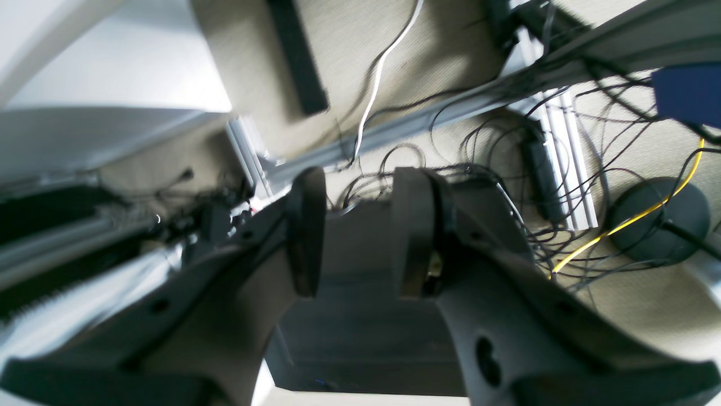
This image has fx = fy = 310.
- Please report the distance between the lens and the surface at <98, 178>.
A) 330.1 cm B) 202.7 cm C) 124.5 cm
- C)
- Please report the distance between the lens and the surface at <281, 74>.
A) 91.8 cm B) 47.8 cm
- A)
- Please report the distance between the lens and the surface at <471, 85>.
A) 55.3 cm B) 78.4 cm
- B)
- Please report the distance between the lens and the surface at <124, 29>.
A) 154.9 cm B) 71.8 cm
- B)
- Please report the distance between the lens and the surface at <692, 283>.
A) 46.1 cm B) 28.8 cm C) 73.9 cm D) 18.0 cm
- C)
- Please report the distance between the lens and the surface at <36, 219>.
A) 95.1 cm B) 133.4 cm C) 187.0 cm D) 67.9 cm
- A)
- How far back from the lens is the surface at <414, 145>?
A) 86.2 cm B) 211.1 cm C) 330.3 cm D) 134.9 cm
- A)
